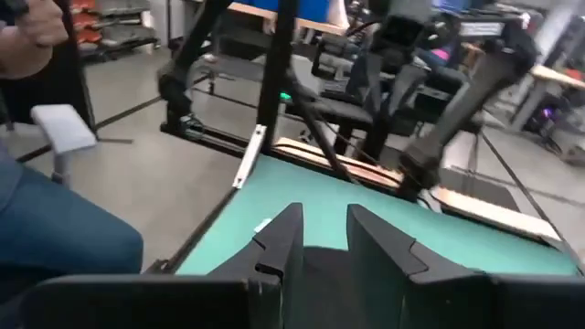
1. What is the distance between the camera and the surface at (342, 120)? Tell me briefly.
94.4 cm.
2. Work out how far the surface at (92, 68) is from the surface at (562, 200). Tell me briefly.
That's roughly 480.5 cm.
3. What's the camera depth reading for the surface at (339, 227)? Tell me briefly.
Its depth is about 60.1 cm.
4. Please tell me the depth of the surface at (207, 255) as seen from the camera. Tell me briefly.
Depth: 48.4 cm.
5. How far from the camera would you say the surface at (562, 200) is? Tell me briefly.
Looks like 274.0 cm.
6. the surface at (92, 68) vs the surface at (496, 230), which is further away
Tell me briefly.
My answer is the surface at (92, 68).
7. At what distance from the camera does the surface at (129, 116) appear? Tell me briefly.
About 242.2 cm.
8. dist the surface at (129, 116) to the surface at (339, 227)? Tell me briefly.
Approximately 239.5 cm.
